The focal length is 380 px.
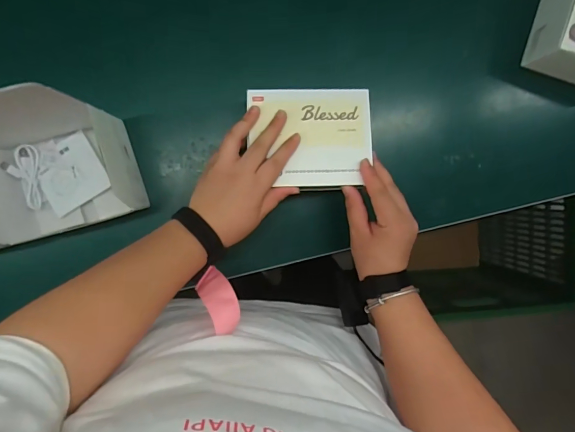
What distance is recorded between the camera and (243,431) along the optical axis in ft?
0.611

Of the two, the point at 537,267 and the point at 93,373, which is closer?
the point at 93,373

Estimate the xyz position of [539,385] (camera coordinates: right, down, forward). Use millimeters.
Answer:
(1037, 696, 1583)

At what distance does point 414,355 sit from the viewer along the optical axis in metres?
0.386

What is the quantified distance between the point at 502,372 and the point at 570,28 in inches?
65.62

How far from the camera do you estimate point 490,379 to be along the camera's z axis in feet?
5.755

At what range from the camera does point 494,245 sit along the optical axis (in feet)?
4.026

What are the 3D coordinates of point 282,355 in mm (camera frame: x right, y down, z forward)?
(-4, 113, 313)

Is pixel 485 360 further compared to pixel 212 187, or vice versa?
pixel 485 360

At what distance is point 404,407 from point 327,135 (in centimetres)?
29.9

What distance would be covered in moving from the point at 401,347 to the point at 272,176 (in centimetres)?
22.4

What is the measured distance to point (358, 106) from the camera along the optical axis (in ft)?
1.477

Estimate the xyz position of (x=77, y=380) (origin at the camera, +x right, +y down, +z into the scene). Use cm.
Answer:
(-17.0, 13.3, 31.0)

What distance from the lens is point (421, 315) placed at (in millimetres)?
423

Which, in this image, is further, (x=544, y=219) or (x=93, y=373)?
(x=544, y=219)

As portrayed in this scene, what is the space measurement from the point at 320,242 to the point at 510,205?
28.6 cm

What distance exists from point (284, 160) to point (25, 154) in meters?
0.320

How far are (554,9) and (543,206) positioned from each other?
66.7 cm

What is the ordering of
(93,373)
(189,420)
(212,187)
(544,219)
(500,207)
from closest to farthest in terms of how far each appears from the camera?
(189,420)
(93,373)
(212,187)
(500,207)
(544,219)

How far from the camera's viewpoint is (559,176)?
1.884 feet

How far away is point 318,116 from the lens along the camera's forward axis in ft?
1.464

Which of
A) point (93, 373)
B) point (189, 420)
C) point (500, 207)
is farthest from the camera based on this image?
point (500, 207)

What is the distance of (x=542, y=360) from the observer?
1568mm
